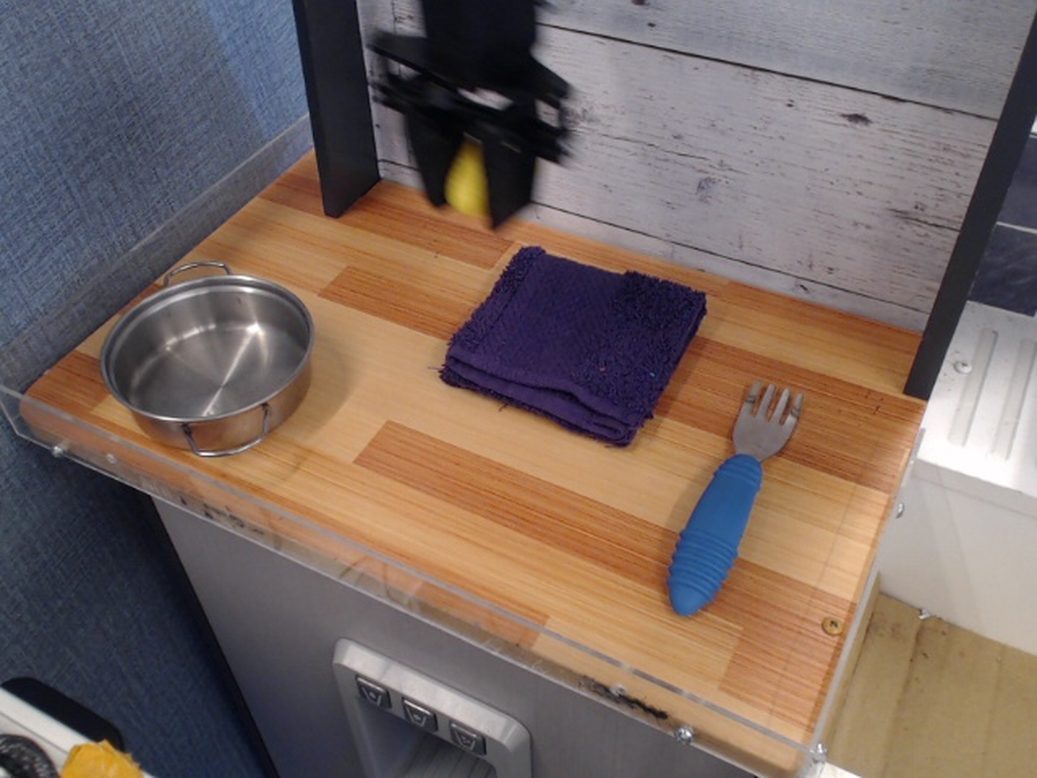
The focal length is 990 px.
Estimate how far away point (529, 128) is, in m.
0.393
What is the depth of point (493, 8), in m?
0.381
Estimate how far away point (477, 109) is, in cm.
41.0
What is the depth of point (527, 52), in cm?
40.5
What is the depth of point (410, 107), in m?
0.416
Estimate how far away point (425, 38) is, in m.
0.392
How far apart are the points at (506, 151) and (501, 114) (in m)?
0.015
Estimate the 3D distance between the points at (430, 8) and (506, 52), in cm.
3.5
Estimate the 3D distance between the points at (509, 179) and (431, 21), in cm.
6.8
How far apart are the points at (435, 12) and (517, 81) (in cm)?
4.1
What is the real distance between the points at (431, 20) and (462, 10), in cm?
1.8
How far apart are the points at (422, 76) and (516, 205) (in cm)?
6.7
